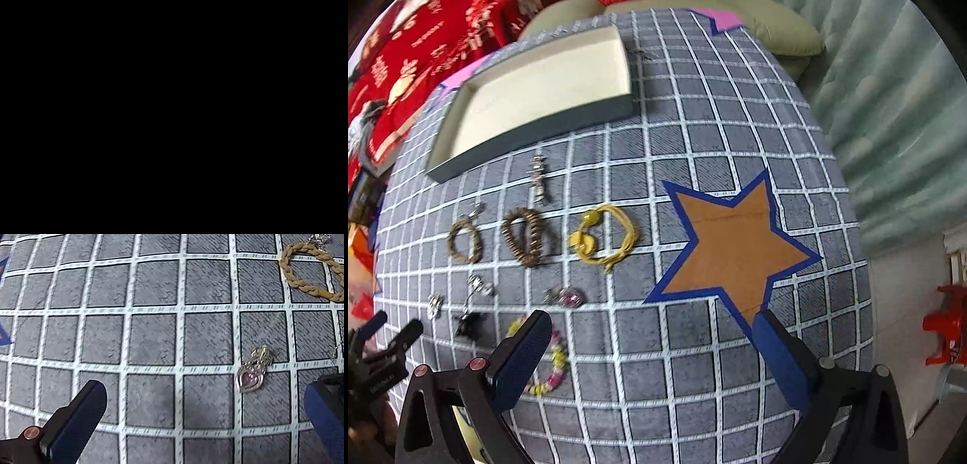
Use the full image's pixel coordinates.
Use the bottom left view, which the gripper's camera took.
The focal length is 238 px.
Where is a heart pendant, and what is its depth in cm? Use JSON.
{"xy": [252, 376], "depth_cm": 14.9}
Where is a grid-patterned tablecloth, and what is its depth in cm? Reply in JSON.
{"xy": [140, 289], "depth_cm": 17.4}
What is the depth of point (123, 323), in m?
0.166
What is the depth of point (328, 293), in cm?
16.3
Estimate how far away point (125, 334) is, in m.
0.164
